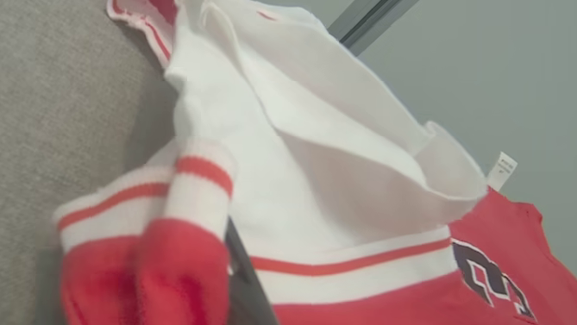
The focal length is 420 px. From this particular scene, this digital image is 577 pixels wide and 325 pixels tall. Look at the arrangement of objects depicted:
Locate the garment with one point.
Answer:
(158, 309)

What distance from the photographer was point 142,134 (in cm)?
13.6

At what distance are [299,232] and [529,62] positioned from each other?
0.70m

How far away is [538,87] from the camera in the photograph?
0.74 meters

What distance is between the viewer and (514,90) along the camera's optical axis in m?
0.74

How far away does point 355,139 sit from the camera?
144 millimetres

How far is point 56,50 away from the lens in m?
0.13

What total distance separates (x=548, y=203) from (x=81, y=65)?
965 millimetres

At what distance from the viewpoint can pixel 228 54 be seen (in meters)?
0.14

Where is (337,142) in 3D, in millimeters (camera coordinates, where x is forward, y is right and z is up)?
(139, 15, 6)

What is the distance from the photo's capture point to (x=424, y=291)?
0.17 meters

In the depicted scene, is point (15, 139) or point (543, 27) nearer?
point (15, 139)

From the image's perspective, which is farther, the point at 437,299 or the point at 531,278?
the point at 531,278

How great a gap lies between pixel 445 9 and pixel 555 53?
7.34 inches

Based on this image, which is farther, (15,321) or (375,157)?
(375,157)

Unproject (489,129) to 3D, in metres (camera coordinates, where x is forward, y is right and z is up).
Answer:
(0.792, 0.335, 0.053)

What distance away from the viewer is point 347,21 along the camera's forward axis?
65.1 cm
